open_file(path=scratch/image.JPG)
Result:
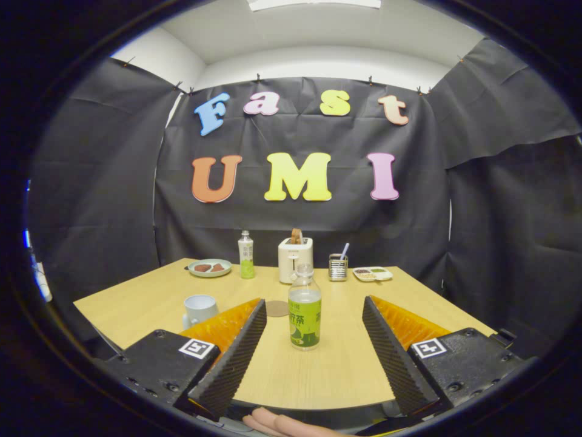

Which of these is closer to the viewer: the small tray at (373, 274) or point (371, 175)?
The small tray at (373, 274), by the look of it.
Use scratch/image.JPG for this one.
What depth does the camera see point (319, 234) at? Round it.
Roughly 0.97 m from the viewpoint.
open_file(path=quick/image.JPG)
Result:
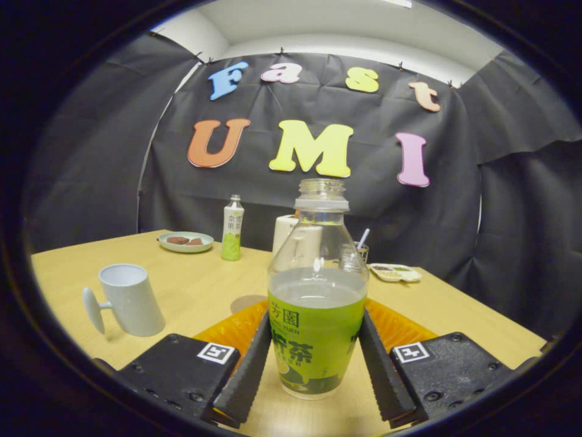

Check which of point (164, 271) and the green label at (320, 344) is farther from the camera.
point (164, 271)
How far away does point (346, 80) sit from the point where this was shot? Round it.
0.77 m from the camera.
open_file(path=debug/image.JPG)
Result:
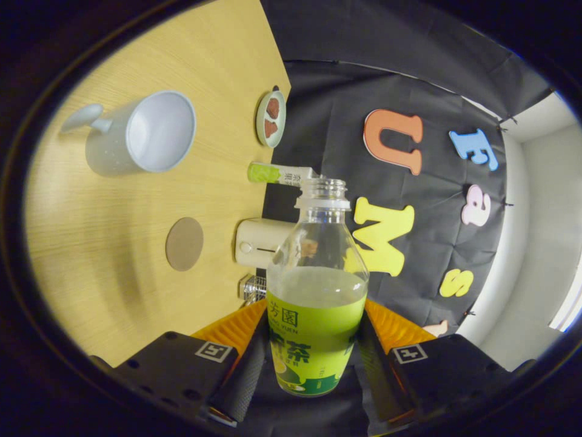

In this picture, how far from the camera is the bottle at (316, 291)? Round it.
Somewhere near 0.09 m.
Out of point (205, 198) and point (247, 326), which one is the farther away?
Point (205, 198), it's more distant.
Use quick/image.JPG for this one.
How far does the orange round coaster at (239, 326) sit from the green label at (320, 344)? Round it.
Looks like 0.05 m.
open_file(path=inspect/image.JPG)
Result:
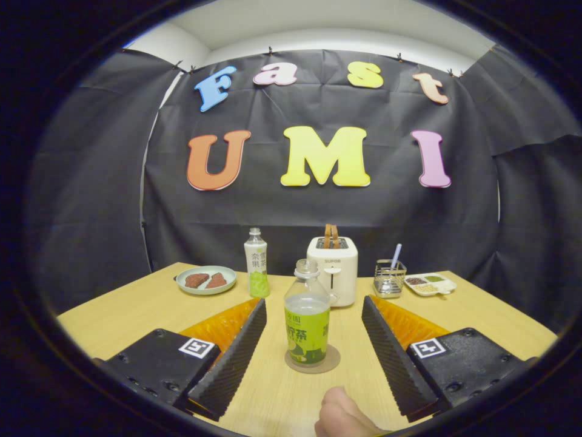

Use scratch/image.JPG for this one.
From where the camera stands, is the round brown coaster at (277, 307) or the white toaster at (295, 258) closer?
I'd say the round brown coaster.
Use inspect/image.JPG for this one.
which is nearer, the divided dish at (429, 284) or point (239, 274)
The divided dish at (429, 284).
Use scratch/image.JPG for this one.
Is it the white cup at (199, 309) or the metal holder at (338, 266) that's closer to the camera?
The white cup, it seems.
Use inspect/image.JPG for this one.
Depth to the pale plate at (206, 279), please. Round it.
I'd say 0.60 m.
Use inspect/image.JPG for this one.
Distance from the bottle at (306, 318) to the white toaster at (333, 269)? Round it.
Around 0.24 m.
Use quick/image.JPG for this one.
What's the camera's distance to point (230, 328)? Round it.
Depth: 0.09 m.
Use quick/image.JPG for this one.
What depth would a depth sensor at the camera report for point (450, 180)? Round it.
Depth: 0.66 m.
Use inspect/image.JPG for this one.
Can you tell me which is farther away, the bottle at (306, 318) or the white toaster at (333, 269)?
Farther: the white toaster
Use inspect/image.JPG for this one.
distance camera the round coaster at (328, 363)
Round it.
0.23 m, roughly.
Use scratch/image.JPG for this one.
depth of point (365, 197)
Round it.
The camera is 0.95 m from point (365, 197).
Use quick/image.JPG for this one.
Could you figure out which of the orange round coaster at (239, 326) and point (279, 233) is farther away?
Point (279, 233), I'd say.
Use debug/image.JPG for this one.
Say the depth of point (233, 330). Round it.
That's 0.09 m.
